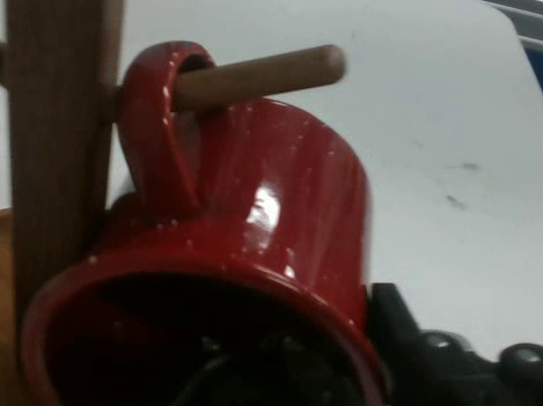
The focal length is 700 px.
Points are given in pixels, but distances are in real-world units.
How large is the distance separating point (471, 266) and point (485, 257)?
0.013 meters

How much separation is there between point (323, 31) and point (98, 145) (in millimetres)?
385

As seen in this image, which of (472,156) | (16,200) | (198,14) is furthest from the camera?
(198,14)

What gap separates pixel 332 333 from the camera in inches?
5.69

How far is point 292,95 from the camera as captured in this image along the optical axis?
1.539ft

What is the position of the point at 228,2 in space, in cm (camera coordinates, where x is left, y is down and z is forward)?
(3.3, -15.6, 54.2)

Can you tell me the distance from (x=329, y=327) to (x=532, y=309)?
10.42 inches

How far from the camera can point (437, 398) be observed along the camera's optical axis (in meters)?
0.124

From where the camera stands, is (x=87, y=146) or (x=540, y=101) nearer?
(x=87, y=146)

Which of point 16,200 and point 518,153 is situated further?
point 518,153

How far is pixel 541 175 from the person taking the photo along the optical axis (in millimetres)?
466

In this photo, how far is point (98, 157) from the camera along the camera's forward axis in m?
0.190

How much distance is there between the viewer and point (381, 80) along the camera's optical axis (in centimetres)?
50.9

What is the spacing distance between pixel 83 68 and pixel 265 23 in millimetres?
384

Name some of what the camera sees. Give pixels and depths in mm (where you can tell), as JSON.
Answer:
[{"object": "wooden mug tree", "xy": [61, 91], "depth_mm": 169}, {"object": "red mug", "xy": [251, 229]}]

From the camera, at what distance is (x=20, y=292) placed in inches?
9.03

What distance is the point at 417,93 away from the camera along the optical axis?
507mm

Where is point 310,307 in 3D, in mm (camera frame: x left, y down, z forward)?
(-8, 21, 141)
